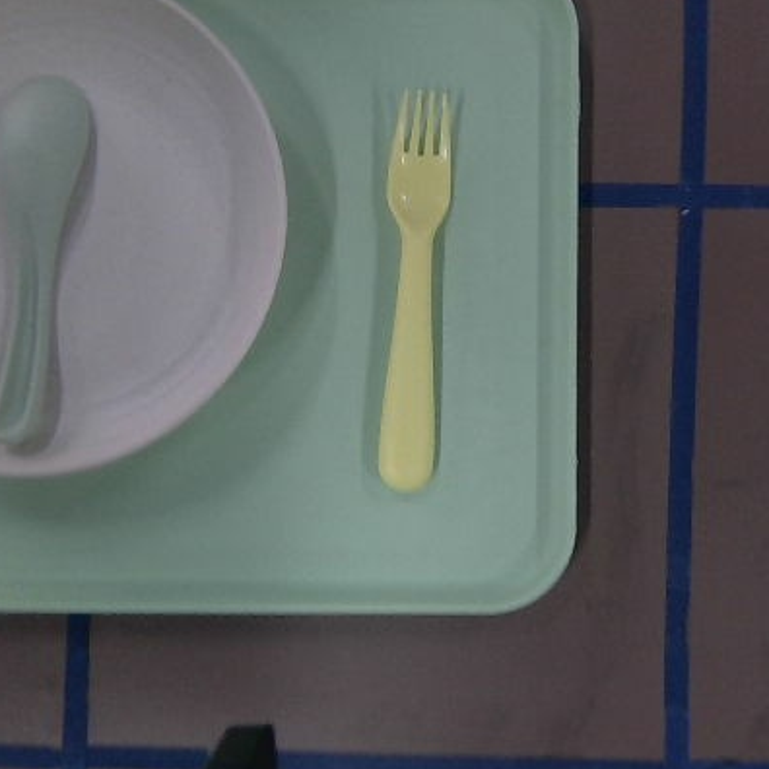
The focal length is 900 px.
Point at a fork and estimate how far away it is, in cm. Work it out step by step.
Pixel: (420, 166)
Edge pixels: (409, 492), (421, 92)
Span in the image = sqrt((421 - 409)^2 + (492 - 92)^2) = 400 px
Physical span: about 16.1 cm
Distance = focal length * physical span / span in the image = 900 * 16.1 / 400 = 36.2 cm
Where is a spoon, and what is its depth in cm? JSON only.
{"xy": [43, 127], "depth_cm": 34.8}
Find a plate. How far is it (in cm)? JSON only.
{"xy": [173, 249], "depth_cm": 36.1}
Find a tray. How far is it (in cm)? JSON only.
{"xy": [261, 511], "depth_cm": 36.2}
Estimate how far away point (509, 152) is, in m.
0.362
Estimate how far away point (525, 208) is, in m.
0.362
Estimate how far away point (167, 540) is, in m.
0.363
